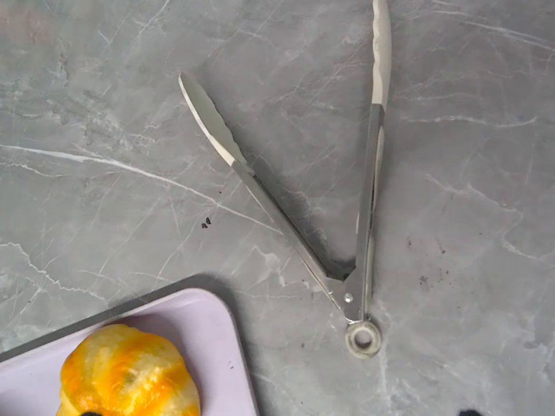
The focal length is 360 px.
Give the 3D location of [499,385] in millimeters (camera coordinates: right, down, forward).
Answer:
(134, 101, 211)

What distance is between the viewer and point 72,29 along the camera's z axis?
0.381 meters

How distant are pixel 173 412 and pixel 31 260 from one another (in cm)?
20.8

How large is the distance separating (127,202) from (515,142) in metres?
0.302

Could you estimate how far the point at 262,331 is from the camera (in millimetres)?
257

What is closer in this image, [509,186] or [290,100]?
[509,186]

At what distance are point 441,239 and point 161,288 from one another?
0.701ft

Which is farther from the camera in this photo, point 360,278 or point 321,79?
point 321,79

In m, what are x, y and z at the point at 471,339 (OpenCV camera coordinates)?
(0.122, 0.077, 0.220)

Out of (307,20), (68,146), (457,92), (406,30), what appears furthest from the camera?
(68,146)

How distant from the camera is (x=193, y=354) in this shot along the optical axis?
26.5cm

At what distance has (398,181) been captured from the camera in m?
0.255

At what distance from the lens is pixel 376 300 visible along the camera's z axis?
0.241 m

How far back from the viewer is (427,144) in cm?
25.4

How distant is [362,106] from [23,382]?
35.9cm

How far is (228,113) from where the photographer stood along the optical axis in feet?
1.002

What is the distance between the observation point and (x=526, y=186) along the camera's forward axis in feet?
0.756

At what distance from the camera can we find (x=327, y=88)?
0.935 ft

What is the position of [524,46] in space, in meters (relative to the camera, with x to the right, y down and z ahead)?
(0.169, -0.104, 0.250)

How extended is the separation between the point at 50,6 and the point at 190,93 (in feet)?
0.794

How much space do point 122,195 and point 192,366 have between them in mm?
153

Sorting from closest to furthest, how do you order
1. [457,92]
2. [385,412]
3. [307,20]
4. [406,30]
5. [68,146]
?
[385,412], [457,92], [406,30], [307,20], [68,146]
